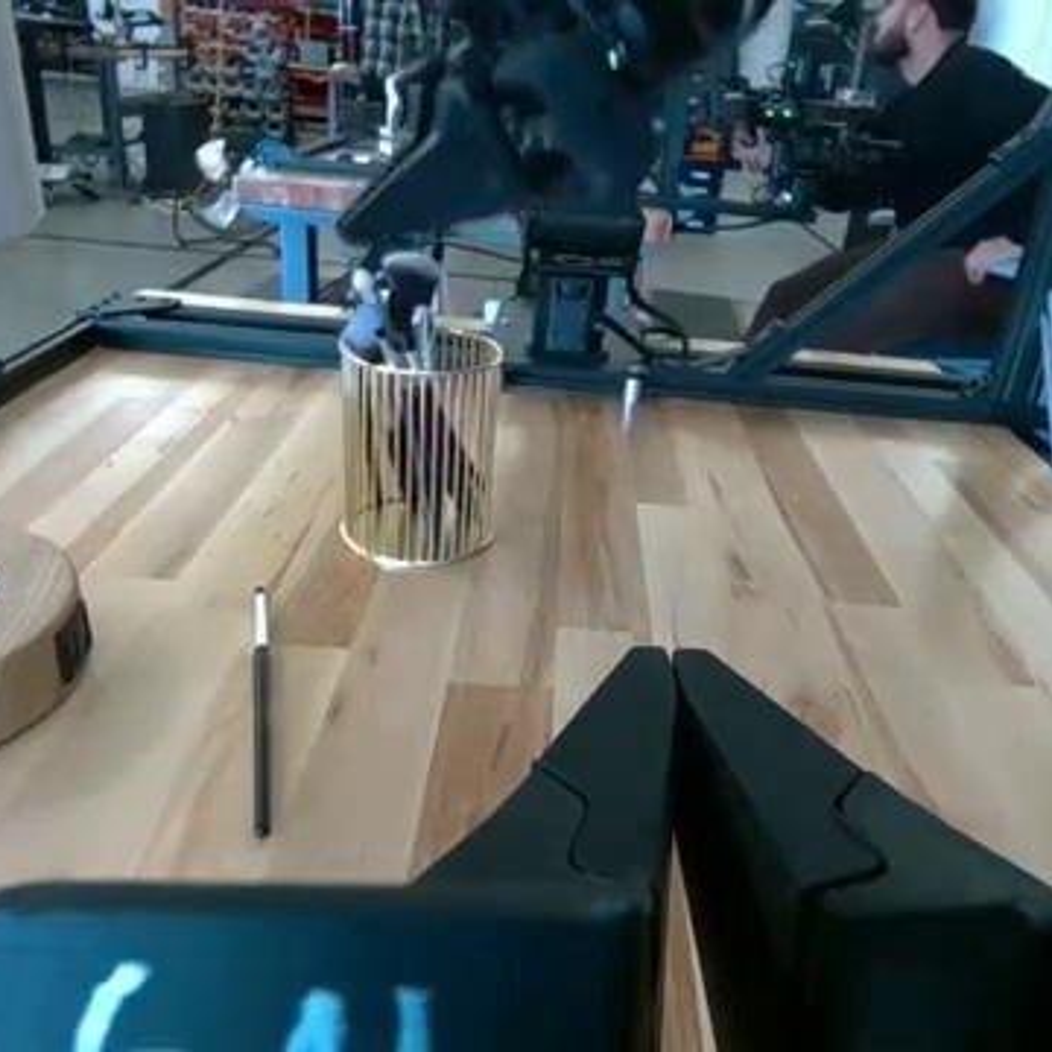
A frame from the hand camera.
[INFO] cup pixel: (422,442)
